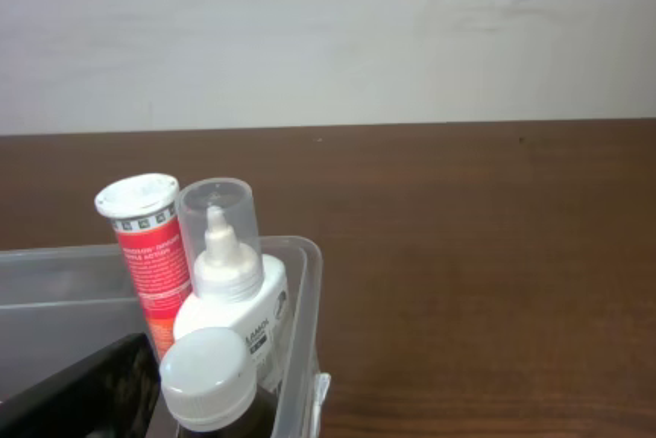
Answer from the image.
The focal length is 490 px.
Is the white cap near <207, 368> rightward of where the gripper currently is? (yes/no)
no
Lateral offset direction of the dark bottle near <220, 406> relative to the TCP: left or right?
Left, no doubt.
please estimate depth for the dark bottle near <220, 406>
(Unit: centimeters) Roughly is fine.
It's roughly 16 centimetres from the lens.
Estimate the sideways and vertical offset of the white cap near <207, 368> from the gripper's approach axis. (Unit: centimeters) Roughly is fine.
Move the gripper 6 centimetres left and 5 centimetres down.
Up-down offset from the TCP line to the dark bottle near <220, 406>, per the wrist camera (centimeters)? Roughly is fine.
6 centimetres down in the wrist view.
